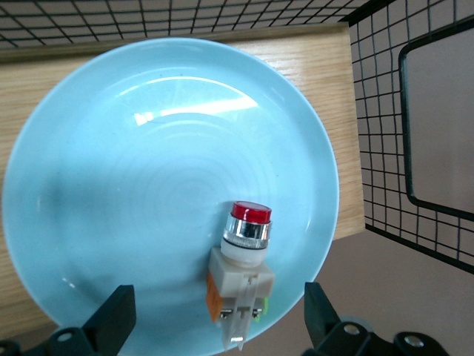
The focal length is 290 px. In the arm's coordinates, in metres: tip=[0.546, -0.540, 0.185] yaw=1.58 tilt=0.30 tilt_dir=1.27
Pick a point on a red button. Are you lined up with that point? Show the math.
Red button: at (244, 268)
Spot straight below the gripper: (221, 289)
Gap right in the picture ≈ 0.014 m
Gap up in the picture ≈ 0.010 m
Picture right, in the arm's axes = (cos(yaw), sin(yaw)) = (cos(1.58), sin(1.58)) = (-0.009, 1.000)
Picture up, in the arm's axes = (-sin(yaw), cos(yaw)) = (-1.000, -0.009)
Move = gap right * picture right + gap up * picture up = 0.014 * (-0.009, 1.000) + 0.010 * (-1.000, -0.009) = (-0.010, 0.014) m
Target = tip + move = (0.546, -0.540) + (-0.010, 0.014) = (0.536, -0.526) m
Length of the move = sqrt((-0.010)^2 + 0.014^2) = 0.017 m
Lined up (within 0.02 m)? 0.017 < 0.02, so yes
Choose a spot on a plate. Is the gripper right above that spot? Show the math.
Plate: at (148, 185)
Spot straight below the gripper: (221, 289)
Gap right in the picture ≈ -0.036 m
Gap up in the picture ≈ 0.057 m
Picture right, in the arm's axes = (cos(yaw), sin(yaw)) = (cos(1.58), sin(1.58)) = (-0.009, 1.000)
Picture up, in the arm's axes = (-sin(yaw), cos(yaw)) = (-1.000, -0.009)
Move = gap right * picture right + gap up * picture up = -0.036 * (-0.009, 1.000) + 0.057 * (-1.000, -0.009) = (-0.057, -0.037) m
Target = tip + move = (0.546, -0.540) + (-0.057, -0.037) = (0.489, -0.577) m
Length of the move = sqrt((-0.057)^2 + (-0.037)^2) = 0.068 m
Lined up (within 0.02 m)? 0.068 >= 0.02, so no
